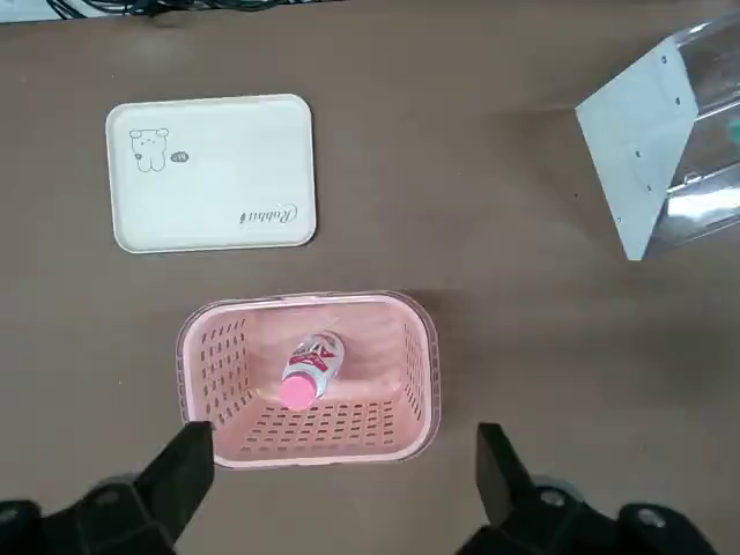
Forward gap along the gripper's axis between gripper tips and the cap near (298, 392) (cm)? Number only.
30.8
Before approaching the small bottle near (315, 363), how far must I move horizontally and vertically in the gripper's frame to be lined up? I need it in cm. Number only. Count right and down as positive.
[-6.3, 8.7]
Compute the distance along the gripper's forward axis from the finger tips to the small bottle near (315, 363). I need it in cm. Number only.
35.4
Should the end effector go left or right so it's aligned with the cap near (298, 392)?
left
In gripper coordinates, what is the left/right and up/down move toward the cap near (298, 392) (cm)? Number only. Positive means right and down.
[-7.5, 10.5]
